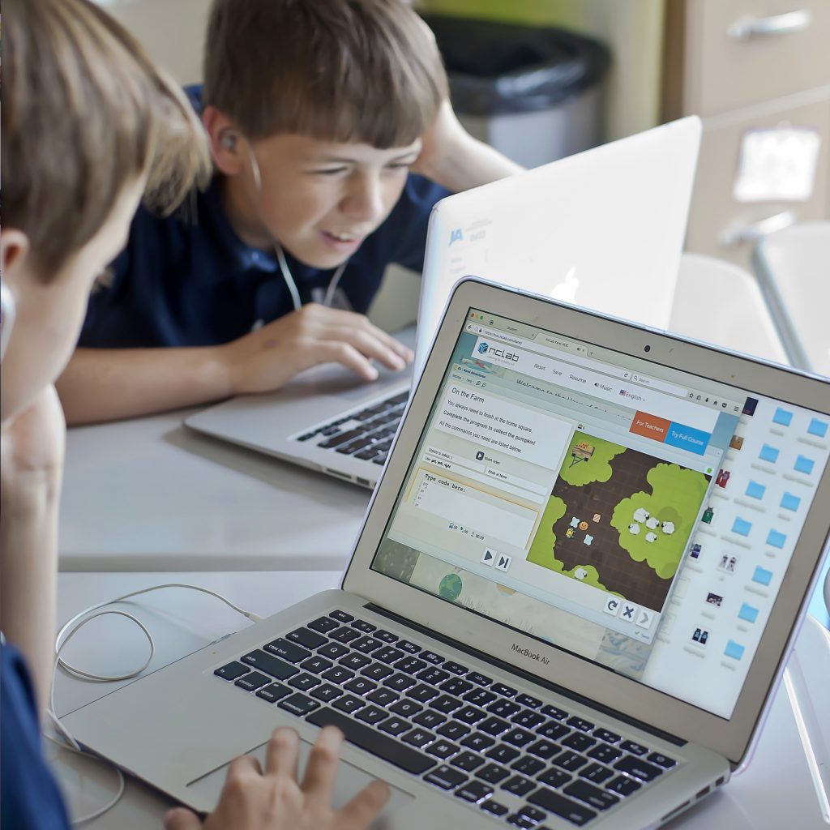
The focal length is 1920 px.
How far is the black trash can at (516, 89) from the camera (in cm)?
356.5
